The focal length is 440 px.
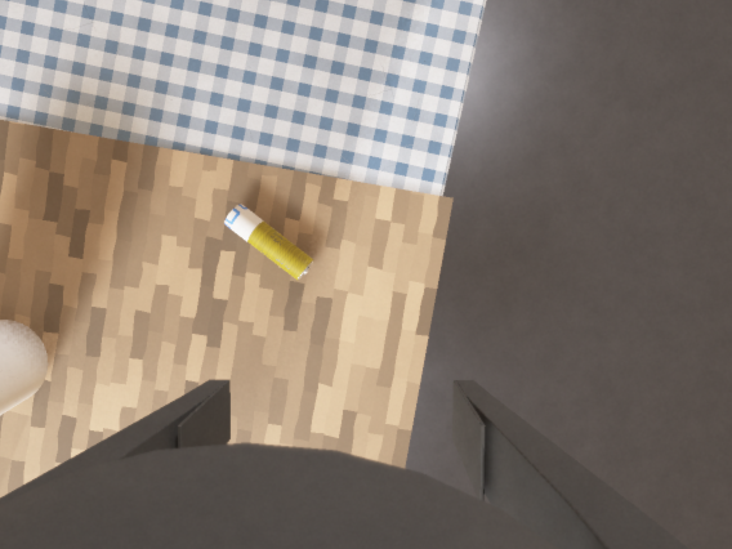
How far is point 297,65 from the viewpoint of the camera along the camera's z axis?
24.6cm

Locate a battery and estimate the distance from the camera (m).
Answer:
(268,241), 0.236 m

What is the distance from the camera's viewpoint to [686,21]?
1.048 metres

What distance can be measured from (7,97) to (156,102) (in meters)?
0.083

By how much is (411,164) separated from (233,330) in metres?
0.138

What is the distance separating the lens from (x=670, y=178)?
1075 millimetres

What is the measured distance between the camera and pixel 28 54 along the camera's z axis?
0.247 m

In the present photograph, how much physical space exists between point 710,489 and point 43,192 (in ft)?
4.931

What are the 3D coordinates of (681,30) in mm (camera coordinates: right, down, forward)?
(765, -592, 1050)

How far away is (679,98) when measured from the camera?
1061mm

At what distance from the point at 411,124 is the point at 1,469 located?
307 mm

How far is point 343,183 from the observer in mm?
247

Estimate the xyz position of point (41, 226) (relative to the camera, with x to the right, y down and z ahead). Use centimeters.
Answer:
(-18.1, -2.7, 25.2)

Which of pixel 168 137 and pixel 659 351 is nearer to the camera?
pixel 168 137

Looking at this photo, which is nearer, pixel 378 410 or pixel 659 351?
pixel 378 410

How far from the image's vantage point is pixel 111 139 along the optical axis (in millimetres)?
248

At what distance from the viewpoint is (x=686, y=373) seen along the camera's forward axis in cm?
110.8
